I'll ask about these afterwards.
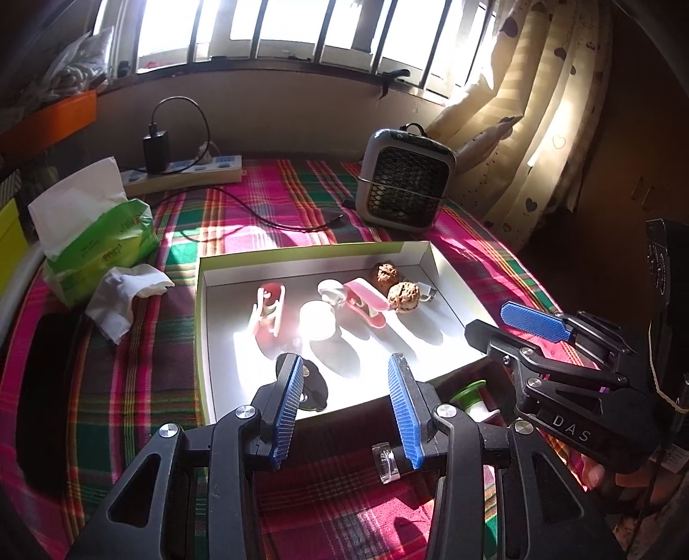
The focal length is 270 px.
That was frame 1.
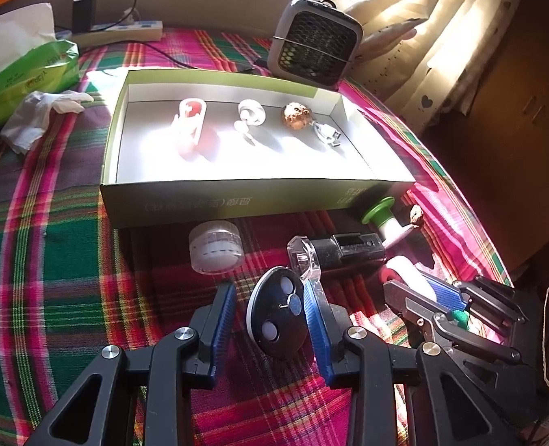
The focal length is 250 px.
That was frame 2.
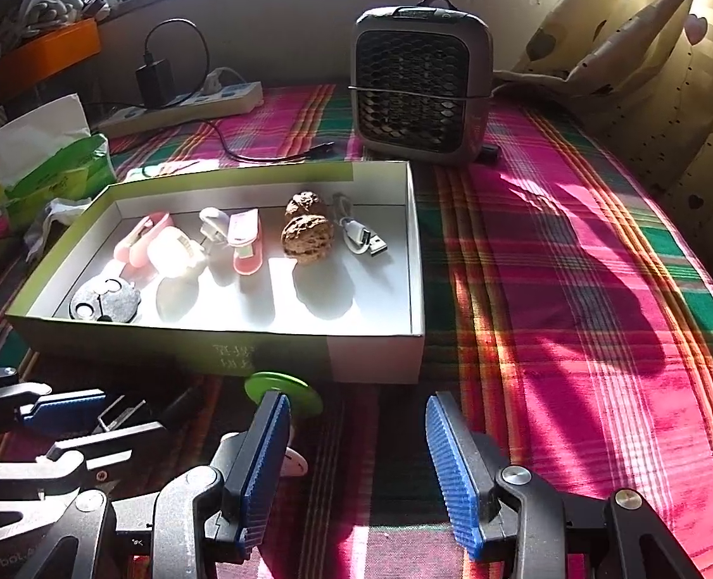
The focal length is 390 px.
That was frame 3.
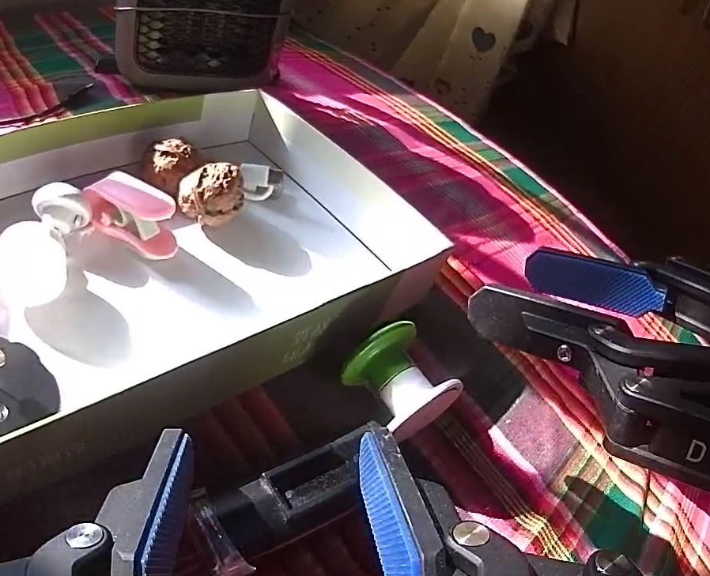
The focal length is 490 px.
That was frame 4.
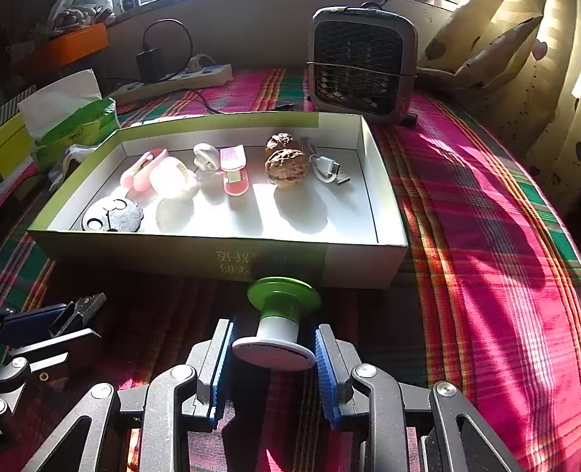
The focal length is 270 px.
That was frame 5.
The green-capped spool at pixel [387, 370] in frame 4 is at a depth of 163 mm.
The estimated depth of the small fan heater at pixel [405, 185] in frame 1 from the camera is 307 mm.
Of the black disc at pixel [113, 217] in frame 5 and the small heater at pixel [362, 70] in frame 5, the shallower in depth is the black disc.
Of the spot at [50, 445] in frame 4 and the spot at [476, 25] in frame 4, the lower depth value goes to the spot at [50, 445] in frame 4.
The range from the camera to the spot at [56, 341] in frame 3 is 171 mm.
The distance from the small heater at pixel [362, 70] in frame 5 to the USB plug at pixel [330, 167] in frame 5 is 138 mm.
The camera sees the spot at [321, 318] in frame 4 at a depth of 156 mm.
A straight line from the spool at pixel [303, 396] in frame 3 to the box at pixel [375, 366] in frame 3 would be 33 mm long.
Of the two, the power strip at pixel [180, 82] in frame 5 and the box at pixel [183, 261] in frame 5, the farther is the power strip.
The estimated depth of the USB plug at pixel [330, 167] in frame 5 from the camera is 188 mm.
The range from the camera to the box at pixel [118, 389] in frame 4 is 106 mm.
